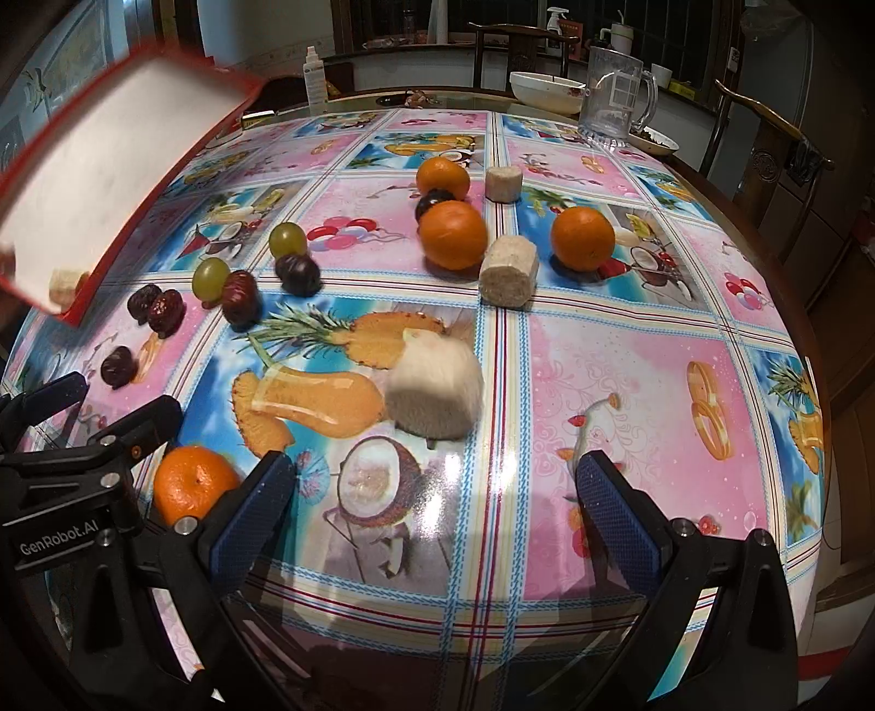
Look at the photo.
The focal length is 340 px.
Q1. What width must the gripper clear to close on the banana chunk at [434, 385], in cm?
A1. 3.3 centimeters

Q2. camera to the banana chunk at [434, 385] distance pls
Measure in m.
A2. 0.104 meters

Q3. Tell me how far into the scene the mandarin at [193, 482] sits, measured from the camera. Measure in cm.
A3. 8.2 centimeters

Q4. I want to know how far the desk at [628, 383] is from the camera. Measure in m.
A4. 0.131 meters

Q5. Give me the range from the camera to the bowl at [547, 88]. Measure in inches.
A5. 18.1 inches

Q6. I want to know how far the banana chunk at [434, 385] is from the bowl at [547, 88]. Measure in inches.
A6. 26.4 inches

